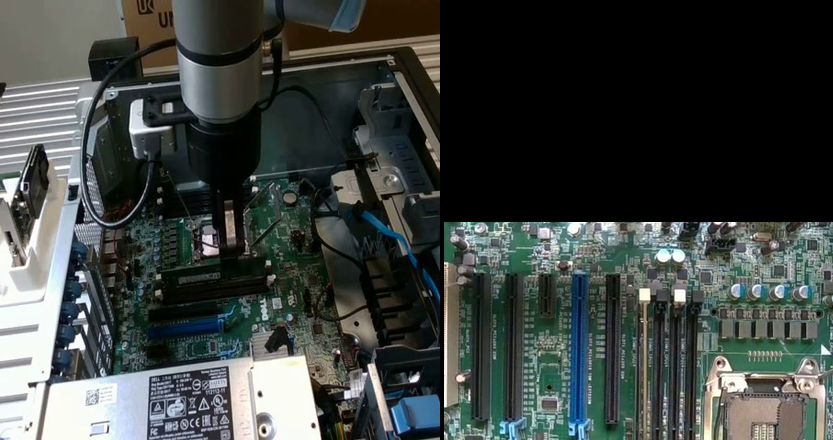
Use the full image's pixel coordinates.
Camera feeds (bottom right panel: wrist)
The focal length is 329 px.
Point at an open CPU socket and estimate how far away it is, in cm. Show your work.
Position in the image: (763, 436)
Opposite edges: (703, 432), (824, 433)
Apparent size = √((824 - 703)² + (433 - 432)²) = 121 px
True size ≈ 7.7 cm
Depth = focal length × true size / apparent size = 329 × 7.7 / 121 = 20.9 cm
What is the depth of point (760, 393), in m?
0.20
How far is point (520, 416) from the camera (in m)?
0.21
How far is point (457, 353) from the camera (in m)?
0.20
